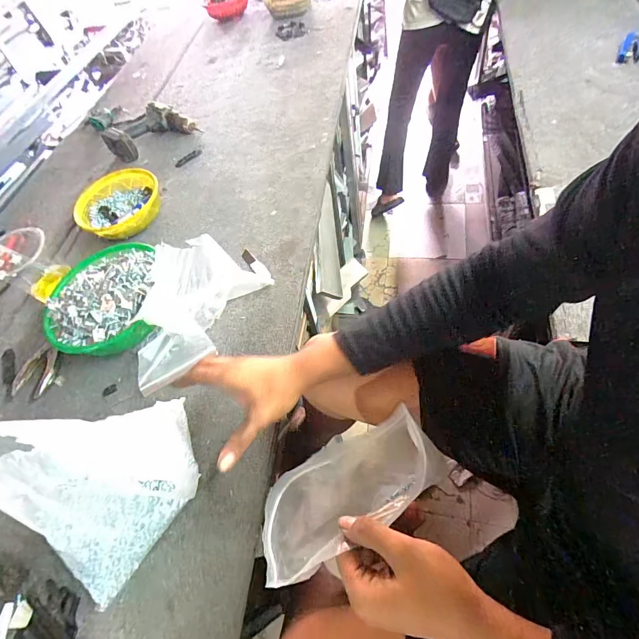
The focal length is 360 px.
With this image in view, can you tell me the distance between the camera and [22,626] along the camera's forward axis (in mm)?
463

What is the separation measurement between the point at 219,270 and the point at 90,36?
188.2 cm

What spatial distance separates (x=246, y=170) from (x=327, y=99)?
33.1 centimetres

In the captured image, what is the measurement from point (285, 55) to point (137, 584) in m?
1.31

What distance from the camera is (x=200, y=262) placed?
627mm

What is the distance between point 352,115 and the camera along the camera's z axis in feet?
4.60

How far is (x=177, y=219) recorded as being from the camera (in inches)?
32.69

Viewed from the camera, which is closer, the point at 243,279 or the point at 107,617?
the point at 107,617

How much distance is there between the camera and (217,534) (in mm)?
493

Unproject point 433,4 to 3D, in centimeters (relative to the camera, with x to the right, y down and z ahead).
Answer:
(42.7, -118.3, 136.9)

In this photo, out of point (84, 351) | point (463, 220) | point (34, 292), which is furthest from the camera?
point (463, 220)

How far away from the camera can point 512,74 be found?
1.10 metres

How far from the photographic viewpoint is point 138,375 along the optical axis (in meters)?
0.62

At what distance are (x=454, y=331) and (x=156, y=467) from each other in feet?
1.31

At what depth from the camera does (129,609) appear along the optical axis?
1.523 feet

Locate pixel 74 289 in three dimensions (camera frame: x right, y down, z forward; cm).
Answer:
(-43.3, -5.4, 64.4)

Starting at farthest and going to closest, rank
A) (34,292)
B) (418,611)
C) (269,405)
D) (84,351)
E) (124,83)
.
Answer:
(124,83) > (34,292) > (84,351) > (269,405) > (418,611)

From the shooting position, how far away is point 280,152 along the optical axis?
2.946 ft

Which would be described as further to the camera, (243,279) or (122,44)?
(122,44)

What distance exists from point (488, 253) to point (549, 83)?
1013 millimetres

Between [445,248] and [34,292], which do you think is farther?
[445,248]

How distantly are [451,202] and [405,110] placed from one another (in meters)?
0.66

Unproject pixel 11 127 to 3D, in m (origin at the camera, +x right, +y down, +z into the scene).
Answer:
(-1.382, -0.862, 1.635)
